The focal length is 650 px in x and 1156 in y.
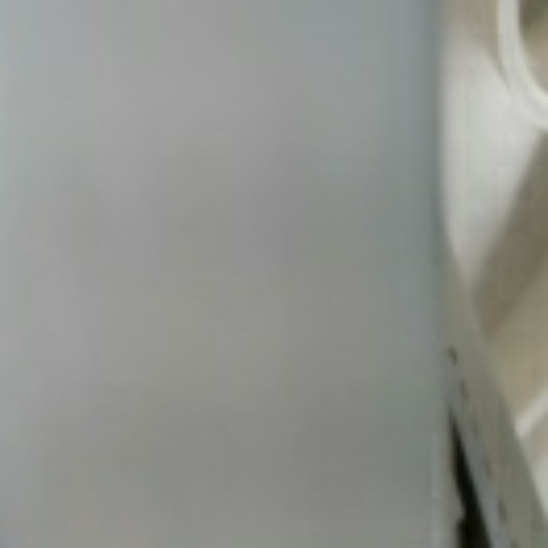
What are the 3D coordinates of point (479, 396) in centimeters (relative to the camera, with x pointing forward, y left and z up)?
(11.3, -3.6, -1.2)

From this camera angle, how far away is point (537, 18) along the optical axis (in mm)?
138

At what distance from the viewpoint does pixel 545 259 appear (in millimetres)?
147

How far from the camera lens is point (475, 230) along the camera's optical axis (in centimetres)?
15.1

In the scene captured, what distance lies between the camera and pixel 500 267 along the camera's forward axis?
0.15m

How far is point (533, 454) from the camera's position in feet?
0.49

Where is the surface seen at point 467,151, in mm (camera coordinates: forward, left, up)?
(145, -43, 15)

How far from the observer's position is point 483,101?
0.14 meters

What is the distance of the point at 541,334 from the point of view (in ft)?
0.48

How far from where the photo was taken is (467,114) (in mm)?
143

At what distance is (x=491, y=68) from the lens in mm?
139
